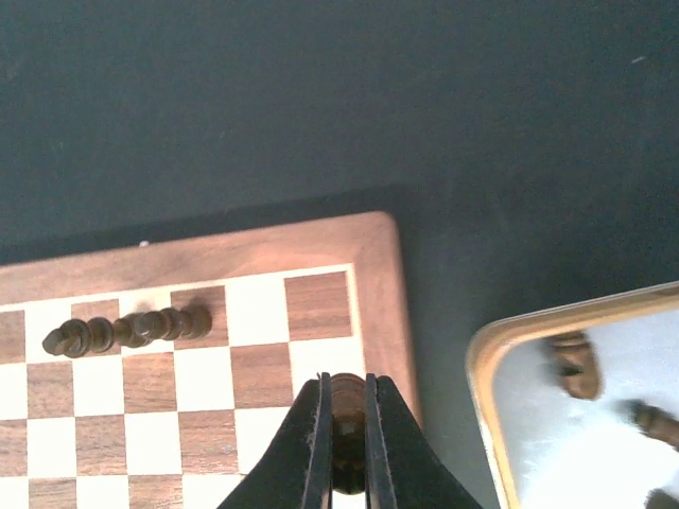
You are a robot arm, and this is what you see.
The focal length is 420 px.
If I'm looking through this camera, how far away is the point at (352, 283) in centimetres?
18.9 centimetres
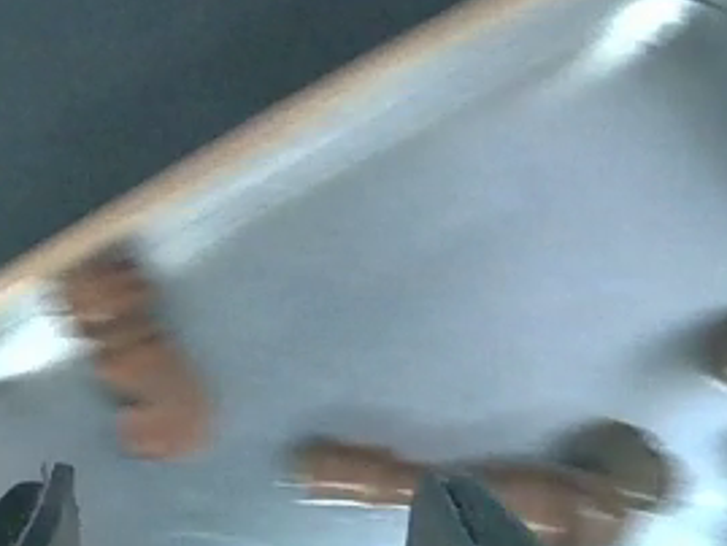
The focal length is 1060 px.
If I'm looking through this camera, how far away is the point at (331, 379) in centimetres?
21.4 centimetres
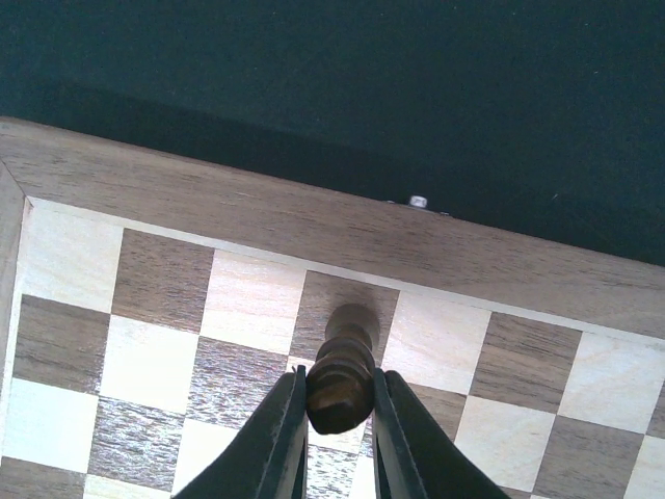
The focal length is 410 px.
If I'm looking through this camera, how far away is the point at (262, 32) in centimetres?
14.5 centimetres
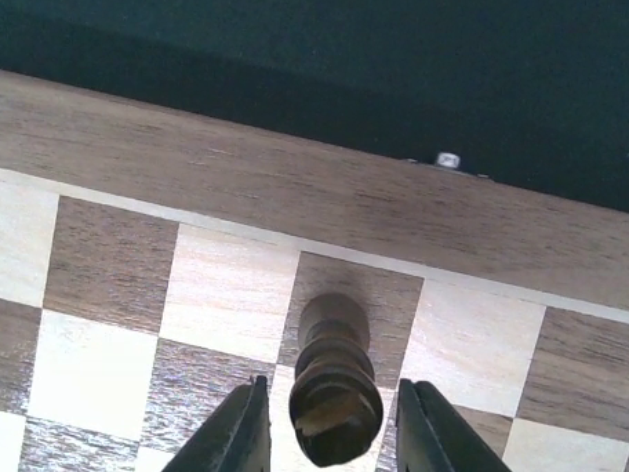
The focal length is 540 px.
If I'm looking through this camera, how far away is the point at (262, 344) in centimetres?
13.6 centimetres
